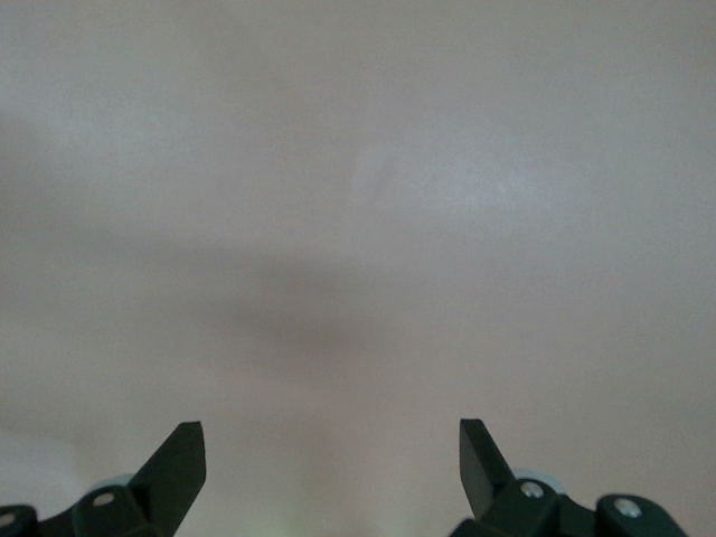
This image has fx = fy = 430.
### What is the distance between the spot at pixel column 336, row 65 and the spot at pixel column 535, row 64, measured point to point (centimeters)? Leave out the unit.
25.8

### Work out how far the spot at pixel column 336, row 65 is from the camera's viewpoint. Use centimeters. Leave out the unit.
57.4

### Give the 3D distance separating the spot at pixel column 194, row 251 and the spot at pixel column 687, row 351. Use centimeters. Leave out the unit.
70.0

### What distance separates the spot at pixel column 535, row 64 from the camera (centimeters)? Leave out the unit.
55.0

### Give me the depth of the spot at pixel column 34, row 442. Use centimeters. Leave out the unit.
69.9

